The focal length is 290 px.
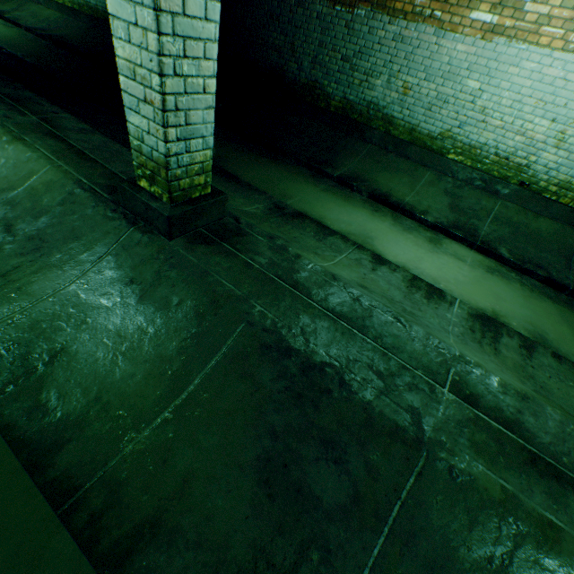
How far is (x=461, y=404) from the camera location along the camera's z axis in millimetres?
1740

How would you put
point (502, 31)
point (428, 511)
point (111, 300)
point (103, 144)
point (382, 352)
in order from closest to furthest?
1. point (428, 511)
2. point (382, 352)
3. point (111, 300)
4. point (103, 144)
5. point (502, 31)

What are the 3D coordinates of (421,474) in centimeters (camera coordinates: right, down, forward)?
(69, 96, 147)

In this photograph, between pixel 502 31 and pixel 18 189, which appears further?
pixel 502 31

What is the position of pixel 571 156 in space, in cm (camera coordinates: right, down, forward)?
(427, -196, 430)

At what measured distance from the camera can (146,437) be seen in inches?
61.3

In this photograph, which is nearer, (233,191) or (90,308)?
(90,308)

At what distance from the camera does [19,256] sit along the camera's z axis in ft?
7.29

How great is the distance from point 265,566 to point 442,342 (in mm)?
1702

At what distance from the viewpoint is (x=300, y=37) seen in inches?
223

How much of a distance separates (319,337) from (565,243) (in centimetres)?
495

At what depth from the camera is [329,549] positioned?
53.2 inches

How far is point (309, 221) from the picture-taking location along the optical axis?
12.0ft

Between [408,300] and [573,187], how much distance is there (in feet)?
13.1

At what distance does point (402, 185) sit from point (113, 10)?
4.68 m

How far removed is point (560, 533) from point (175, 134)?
3.03 m

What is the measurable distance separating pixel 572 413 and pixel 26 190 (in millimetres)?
4811

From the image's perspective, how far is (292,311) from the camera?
6.56 feet

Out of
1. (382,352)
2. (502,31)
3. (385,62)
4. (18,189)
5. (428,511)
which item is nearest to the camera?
(428,511)

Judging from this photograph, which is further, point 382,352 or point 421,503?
point 382,352

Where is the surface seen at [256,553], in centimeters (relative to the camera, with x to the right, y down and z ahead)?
(-14, 122, 131)

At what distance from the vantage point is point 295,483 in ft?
4.88

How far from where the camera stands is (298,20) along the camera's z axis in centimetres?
555
